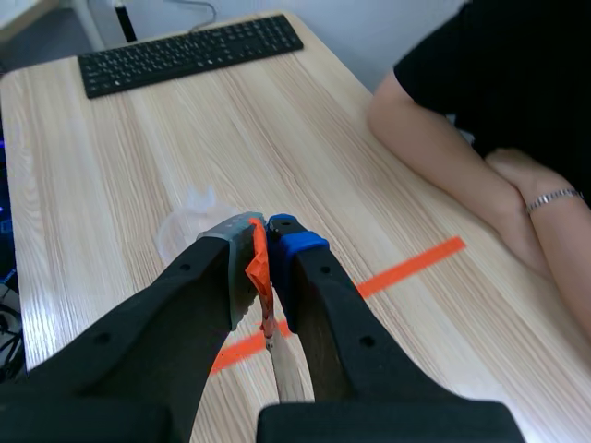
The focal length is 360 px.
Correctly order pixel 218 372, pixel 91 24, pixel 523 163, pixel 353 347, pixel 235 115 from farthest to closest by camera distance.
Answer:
pixel 91 24 > pixel 235 115 > pixel 523 163 > pixel 218 372 > pixel 353 347

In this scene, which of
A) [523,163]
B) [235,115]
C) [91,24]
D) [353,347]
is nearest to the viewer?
[353,347]

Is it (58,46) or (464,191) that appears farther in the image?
(58,46)

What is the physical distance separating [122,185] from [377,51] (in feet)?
2.04

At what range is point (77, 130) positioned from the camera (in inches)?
23.16

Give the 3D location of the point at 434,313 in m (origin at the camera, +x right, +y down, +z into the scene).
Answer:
(0.161, 0.113, 0.434)

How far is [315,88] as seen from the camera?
0.67 metres

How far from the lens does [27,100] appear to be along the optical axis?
2.048 ft

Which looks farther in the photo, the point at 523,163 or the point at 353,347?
the point at 523,163

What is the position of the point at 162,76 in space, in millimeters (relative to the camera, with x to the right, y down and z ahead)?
(-253, -264, 657)

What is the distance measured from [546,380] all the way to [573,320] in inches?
3.49

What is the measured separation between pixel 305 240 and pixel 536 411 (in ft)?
1.37

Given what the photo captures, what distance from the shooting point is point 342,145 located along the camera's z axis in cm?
58.6

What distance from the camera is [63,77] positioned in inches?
26.03

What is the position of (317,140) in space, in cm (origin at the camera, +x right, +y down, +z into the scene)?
(2.6, -12.9, 59.1)

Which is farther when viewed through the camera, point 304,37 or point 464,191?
point 304,37

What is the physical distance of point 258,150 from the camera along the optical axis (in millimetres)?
576

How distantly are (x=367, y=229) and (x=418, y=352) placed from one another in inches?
6.67

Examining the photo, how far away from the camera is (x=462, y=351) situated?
0.41m

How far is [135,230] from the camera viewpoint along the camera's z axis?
488 millimetres

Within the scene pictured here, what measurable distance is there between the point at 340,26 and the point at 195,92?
0.38m

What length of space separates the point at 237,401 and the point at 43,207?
1.261 feet

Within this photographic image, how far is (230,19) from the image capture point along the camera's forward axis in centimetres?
79.6
